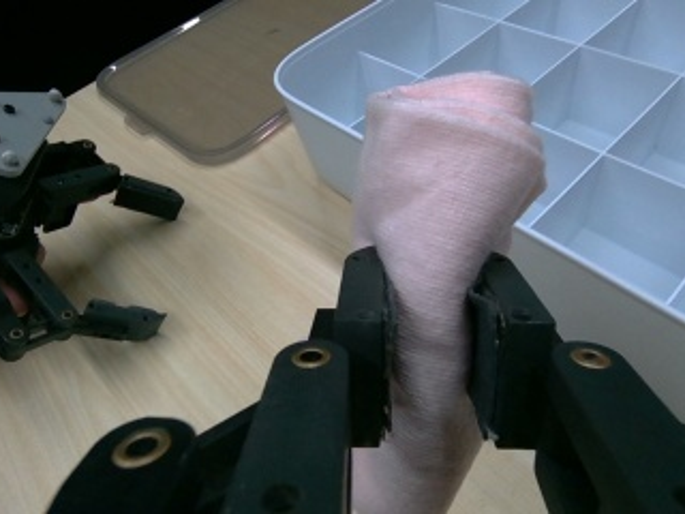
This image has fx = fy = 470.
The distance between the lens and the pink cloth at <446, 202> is 81 mm.
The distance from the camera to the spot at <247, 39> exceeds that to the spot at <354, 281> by 395 mm.
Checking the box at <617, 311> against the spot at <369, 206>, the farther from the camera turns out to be the box at <617, 311>.
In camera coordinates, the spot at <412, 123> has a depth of 82 mm.
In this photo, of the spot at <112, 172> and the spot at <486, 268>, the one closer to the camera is the spot at <486, 268>.
